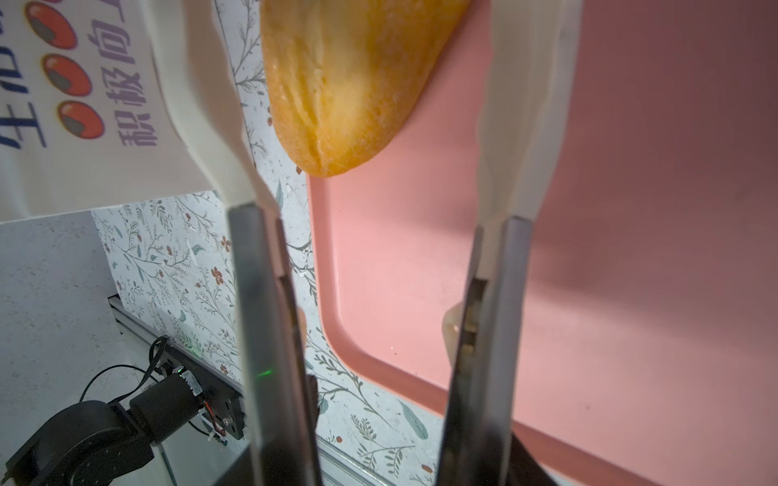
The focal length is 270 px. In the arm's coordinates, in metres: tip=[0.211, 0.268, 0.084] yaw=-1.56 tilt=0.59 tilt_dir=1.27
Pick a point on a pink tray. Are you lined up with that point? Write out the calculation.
Pink tray: at (649, 361)
Going straight down, the gripper lands at: (448, 304)
Error right in the picture ≈ 0.083 m
Error up in the picture ≈ -0.001 m
Picture right, in the arm's axes = (cos(yaw), sin(yaw)) = (cos(-1.56), sin(-1.56)) = (0.011, -1.000)
Picture up, in the arm's axes = (-sin(yaw), cos(yaw)) = (1.000, 0.011)
Move = error right × picture right + error up × picture up = 0.083 × (0.011, -1.000) + (-0.001) × (1.000, 0.011) = (0.000, -0.083) m
New position = tip + move = (0.211, 0.268) + (0.000, -0.083) = (0.211, 0.185) m
Length of the move = √(0.000² + (-0.083)²) = 0.083 m
Lined up (within 0.02 m)? 0.083 ≥ 0.02, so no
